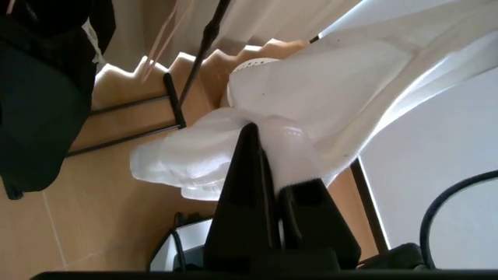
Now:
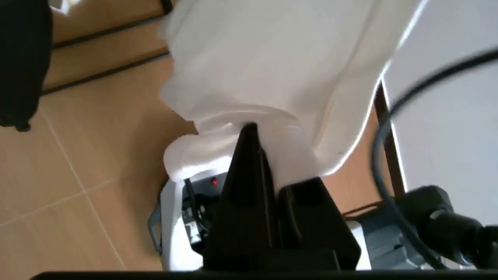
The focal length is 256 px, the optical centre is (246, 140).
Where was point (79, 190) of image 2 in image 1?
[60, 264]
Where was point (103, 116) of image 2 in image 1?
[99, 184]
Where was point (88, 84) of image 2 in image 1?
[89, 154]
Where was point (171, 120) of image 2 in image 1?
[165, 190]
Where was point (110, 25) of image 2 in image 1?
[118, 103]
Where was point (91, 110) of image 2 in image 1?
[88, 178]
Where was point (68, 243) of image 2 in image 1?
out of view
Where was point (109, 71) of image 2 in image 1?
[111, 143]
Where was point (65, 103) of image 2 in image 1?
[63, 172]
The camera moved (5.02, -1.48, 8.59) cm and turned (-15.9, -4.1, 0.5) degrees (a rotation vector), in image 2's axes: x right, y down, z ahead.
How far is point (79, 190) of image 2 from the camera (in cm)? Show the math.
Same point in image 1: (60, 264)
Lens distortion: small
With the camera's turn undone = (60, 264) rotated by (15.9, 4.1, -0.5) degrees = (101, 183)
Shift in x = 101 - 79 = 22 px
Pixels from centre = 101 - 246 = -145 px
Depth = (focal length * move right - pixels from centre * move ahead) / shift = (256 * 5.02 - (-145) * 8.59) / 22 = (1285.12 - (-1245.55)) / 22 = 2530.67 / 22 = 115.0 cm
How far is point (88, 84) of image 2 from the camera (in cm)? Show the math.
Same point in image 1: (89, 154)
Lens distortion: small
With the camera's turn undone = (89, 154) rotated by (15.9, 4.1, -0.5) degrees = (110, 84)
Shift in x = 110 - 88 = 22 px
Pixels from centre = 110 - 246 = -136 px
Depth = (focal length * move right - pixels from centre * move ahead) / shift = (256 * 5.02 - (-136) * 8.59) / 22 = (1285.12 - (-1168.24)) / 22 = 2453.36 / 22 = 111.5 cm
